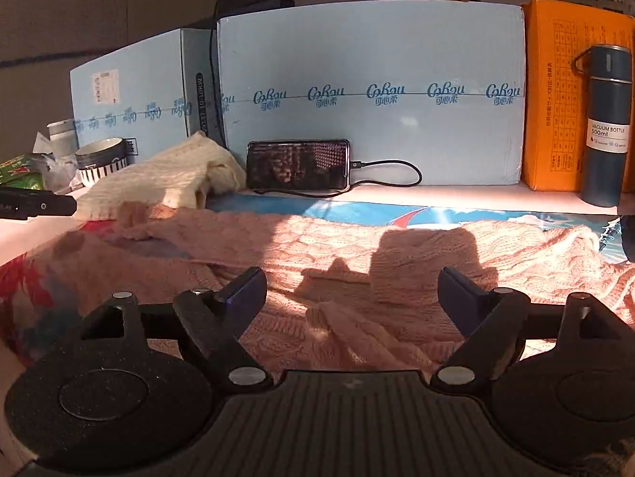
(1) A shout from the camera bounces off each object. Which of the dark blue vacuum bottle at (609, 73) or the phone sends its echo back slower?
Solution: The phone.
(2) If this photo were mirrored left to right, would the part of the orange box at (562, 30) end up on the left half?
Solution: Yes.
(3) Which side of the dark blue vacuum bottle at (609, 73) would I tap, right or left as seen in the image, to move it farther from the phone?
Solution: Left.
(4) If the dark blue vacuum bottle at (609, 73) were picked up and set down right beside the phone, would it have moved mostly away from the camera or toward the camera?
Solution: Away from the camera.
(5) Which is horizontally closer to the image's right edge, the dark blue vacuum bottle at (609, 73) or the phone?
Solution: The dark blue vacuum bottle.
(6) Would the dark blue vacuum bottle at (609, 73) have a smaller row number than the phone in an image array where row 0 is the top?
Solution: Yes.
